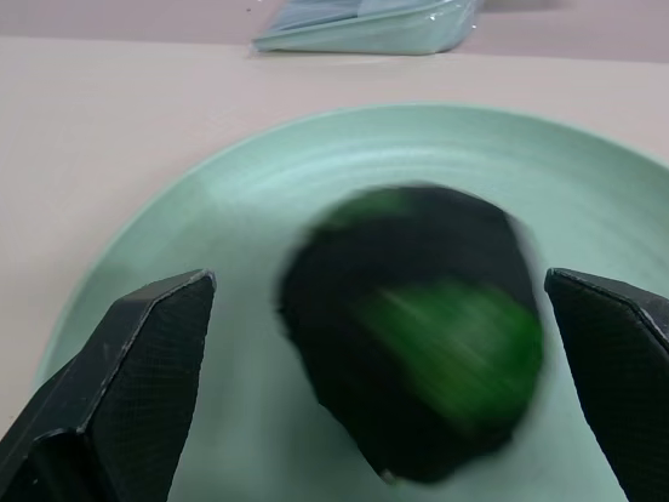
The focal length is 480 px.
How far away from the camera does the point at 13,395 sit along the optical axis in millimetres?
124

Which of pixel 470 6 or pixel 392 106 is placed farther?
pixel 470 6

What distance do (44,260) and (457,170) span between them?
14.7 centimetres

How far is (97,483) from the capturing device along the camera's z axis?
0.197ft

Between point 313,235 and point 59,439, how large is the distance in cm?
6.4

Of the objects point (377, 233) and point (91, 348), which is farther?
point (377, 233)

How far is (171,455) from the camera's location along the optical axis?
7.7cm

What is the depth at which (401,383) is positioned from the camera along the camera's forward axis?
0.08m

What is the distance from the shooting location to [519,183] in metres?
0.17

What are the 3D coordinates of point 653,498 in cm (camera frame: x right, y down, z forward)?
(4.7, 3.7, 7.0)

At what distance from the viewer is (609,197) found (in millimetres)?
159

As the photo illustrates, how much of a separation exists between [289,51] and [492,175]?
143 mm

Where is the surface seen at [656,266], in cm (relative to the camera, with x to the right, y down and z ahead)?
(9.7, 0.5, 14.1)

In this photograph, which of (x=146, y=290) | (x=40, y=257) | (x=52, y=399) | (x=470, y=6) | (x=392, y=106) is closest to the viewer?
(x=52, y=399)

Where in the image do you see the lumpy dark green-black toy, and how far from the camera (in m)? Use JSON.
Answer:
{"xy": [416, 326], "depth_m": 0.083}

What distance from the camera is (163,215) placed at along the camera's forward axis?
0.511 ft

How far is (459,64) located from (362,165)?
0.10 metres

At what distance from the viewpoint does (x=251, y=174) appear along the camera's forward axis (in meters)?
0.17
